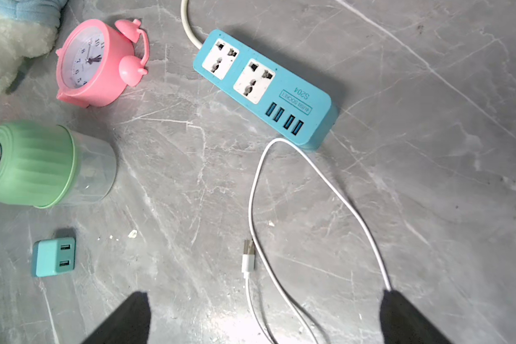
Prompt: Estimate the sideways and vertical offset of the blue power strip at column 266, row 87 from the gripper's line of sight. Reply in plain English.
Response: Needs 0.7 cm to the right and 1.5 cm up to point at the blue power strip at column 266, row 87.

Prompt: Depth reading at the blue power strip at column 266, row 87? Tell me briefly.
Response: 26.5 cm.

